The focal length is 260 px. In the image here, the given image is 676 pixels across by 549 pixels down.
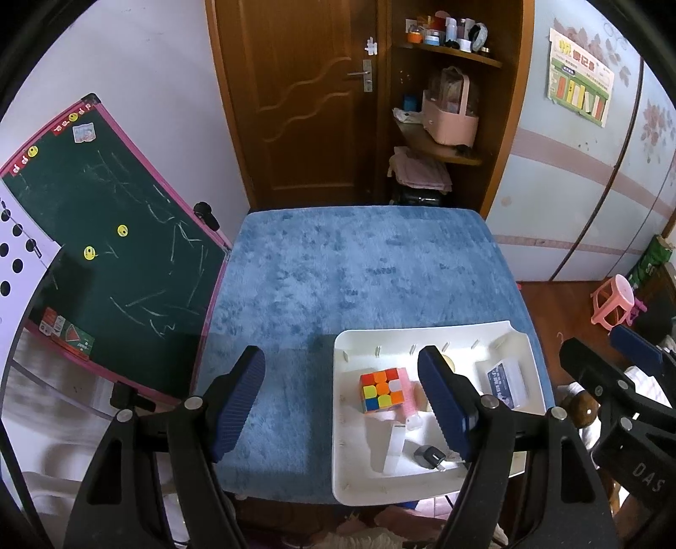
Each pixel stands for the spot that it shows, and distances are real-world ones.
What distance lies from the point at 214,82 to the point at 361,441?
1538 millimetres

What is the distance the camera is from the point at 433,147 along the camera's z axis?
0.84m

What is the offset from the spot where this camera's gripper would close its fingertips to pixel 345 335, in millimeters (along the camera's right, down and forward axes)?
(9, 38, 227)

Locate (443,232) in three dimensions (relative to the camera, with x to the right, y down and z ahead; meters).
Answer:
(0.256, -0.123, 0.591)

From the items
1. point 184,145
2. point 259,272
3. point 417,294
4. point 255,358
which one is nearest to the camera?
point 255,358

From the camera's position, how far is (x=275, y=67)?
94.4 cm

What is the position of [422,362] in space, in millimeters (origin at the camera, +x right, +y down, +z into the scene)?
(38, 36, 109)

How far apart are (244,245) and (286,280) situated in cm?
15.9

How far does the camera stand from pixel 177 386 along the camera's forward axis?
481 mm

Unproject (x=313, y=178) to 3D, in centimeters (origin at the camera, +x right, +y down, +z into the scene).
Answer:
(-15.8, -63.9, 150.7)

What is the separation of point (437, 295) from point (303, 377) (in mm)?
292

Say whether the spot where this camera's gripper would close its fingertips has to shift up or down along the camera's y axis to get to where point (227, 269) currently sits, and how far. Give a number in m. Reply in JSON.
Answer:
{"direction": "up", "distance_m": 0.065}

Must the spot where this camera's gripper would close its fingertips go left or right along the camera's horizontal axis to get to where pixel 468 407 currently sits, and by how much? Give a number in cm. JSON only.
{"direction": "right", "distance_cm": 4.3}

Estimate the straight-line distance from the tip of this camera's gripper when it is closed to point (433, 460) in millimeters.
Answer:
262

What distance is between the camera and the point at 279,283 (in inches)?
20.32

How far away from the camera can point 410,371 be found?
39.5 centimetres

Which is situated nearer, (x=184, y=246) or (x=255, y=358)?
(x=255, y=358)

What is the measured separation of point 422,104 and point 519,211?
2.134 feet

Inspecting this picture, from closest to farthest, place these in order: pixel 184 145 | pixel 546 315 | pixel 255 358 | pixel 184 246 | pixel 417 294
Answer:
pixel 255 358, pixel 417 294, pixel 184 246, pixel 184 145, pixel 546 315

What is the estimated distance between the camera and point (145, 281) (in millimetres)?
462

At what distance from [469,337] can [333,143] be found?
129.8cm

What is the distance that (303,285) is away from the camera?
51.1 cm

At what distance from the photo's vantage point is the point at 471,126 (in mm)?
765

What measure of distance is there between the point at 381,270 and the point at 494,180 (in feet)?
2.11

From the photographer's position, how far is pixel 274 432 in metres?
0.34

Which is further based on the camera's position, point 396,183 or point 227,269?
point 396,183

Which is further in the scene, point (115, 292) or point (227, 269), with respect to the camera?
point (227, 269)
